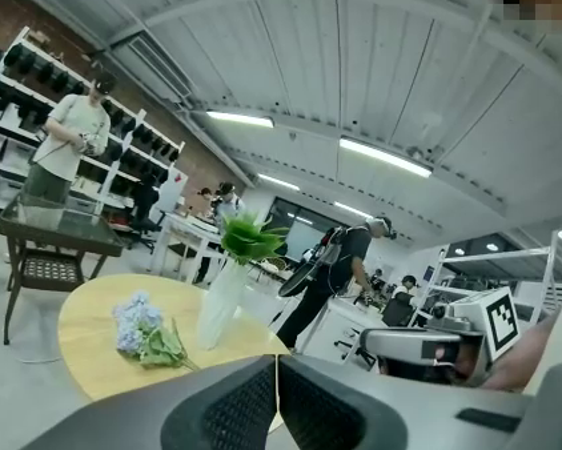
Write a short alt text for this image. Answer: A wide-angle gripper view of flowers and a vase on a round table, with several people working in the room behind.
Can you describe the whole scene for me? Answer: The dark jaws of a gripper are at the bottom of the view, in front of a round, light yellow table holding a pale vase with green leaves and a bunch of bluish flowers lying beside it. Behind it, several people are standing or working around a large room, including one on the left in a light shirt and one in dark clothes wearing a backpack. Shelves full of dark items line the left wall, and a black and white square marker is visible on the right.
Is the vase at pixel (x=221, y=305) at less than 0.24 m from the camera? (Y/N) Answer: N
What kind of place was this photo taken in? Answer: It looks like a large indoor workshop or lab with shelves, desks and a white ceiling with long lights.
